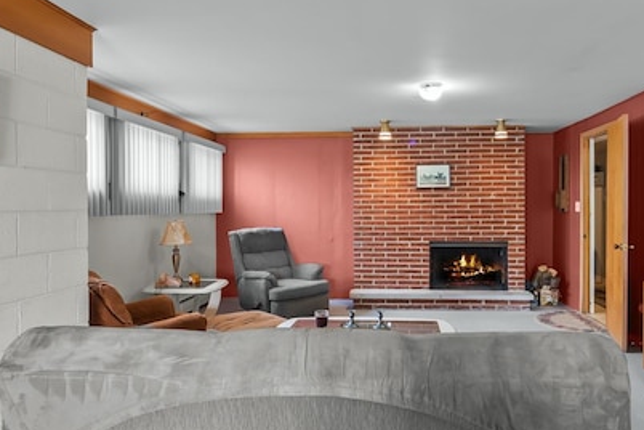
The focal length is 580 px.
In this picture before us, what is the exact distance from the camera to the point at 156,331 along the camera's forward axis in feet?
6.19

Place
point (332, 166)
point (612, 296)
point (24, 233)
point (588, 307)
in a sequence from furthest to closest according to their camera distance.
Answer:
point (332, 166) → point (588, 307) → point (612, 296) → point (24, 233)

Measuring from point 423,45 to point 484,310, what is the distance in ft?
13.1

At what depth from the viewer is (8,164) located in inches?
108

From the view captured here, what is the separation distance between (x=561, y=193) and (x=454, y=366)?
6.01 meters

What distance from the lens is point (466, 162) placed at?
709cm

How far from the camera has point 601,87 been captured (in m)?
4.77

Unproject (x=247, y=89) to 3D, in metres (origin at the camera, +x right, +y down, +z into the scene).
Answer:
(-0.61, -1.05, 5.01)

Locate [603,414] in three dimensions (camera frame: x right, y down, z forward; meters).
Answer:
(0.82, 0.58, 1.60)

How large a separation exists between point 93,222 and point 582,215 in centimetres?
496

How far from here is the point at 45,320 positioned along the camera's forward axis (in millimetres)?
2956

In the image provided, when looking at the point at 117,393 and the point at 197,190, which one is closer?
the point at 117,393

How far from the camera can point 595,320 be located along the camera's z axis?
19.7 feet

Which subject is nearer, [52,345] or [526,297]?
[52,345]

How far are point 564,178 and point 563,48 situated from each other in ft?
12.0

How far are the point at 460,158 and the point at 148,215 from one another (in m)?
3.69

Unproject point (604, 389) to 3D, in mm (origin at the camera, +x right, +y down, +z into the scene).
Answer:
(819, 503, 1595)

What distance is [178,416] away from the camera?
1743 mm

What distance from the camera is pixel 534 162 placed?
7430mm

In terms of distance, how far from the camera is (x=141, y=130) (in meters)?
5.51

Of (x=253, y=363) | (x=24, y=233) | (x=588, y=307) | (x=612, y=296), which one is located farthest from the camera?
(x=588, y=307)

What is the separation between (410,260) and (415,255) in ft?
0.28

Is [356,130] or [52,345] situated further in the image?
[356,130]
